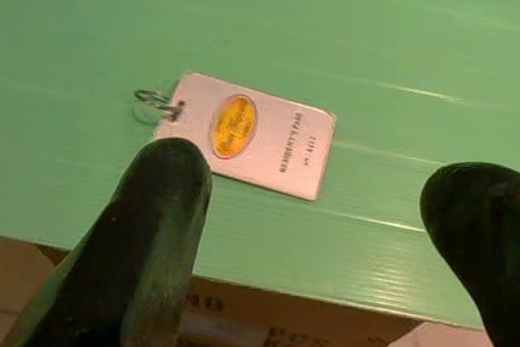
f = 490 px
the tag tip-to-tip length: 70 millimetres
